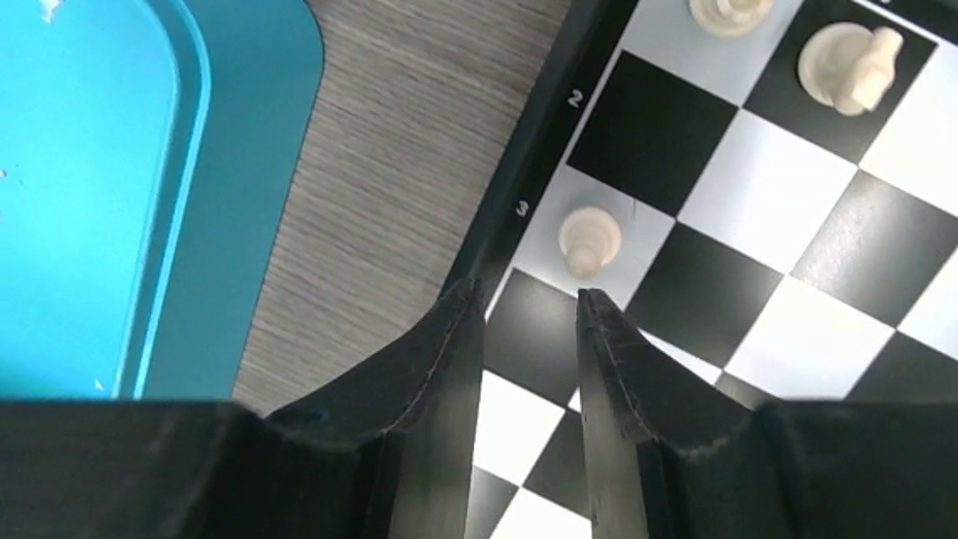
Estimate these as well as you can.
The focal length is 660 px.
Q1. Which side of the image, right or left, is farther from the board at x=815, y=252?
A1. Left.

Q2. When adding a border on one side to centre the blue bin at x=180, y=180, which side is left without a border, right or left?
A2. Right.

